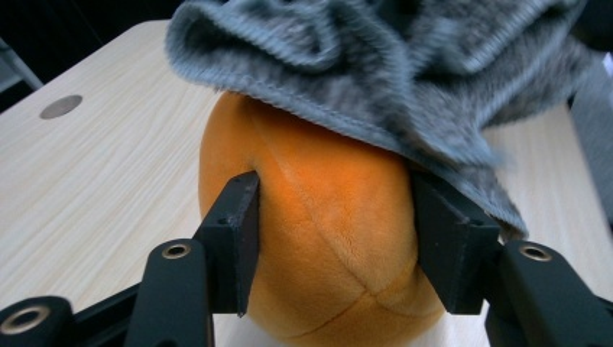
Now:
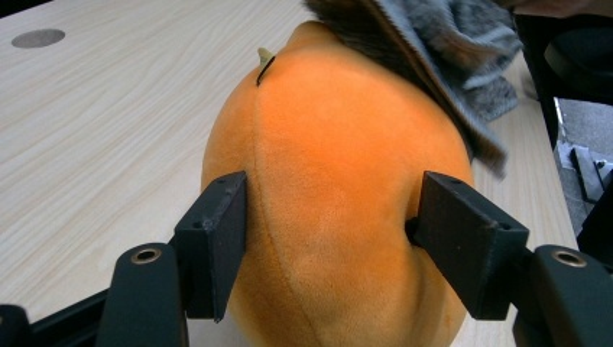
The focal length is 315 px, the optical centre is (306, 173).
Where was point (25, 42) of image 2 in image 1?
[51, 113]
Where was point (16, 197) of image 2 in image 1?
[49, 263]
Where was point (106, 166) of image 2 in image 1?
[121, 222]
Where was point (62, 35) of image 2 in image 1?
[80, 99]
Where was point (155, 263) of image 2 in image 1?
on the gripper
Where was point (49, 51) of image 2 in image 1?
[70, 117]
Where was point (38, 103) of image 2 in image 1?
[63, 169]
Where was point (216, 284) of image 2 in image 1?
on the gripper
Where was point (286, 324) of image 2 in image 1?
moved
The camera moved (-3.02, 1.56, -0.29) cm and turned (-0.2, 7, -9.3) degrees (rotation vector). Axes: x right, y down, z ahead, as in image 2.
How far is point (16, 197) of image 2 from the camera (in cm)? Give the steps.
In image 1: (49, 263)
Lens distortion: small
With the camera's turn undone = (49, 263) rotated by (0.2, -7, 9.3) degrees = (-35, 222)
Shift in x = -35 − 16 = -51 px
Pixels from centre = -35 − 306 = -341 px
Depth = (focal length × move right − pixels from centre × move ahead) ÷ shift = (315 × (-3.02) − (-341) × (-0.29)) ÷ (-51) = (-951.3 − 98.89) ÷ (-51) = -1050.19 ÷ (-51) = 20.6 cm
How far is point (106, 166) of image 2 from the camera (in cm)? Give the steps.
In image 1: (121, 222)
Lens distortion: small
With the camera's turn undone = (121, 222) rotated by (0.2, -7, 9.3) degrees = (59, 189)
Shift in x = 59 − 106 = -47 px
Pixels from centre = 59 − 306 = -247 px
Depth = (focal length × move right − pixels from centre × move ahead) ÷ shift = (315 × (-3.02) − (-247) × (-0.29)) ÷ (-47) = (-951.3 − 71.63) ÷ (-47) = -1022.93 ÷ (-47) = 21.8 cm
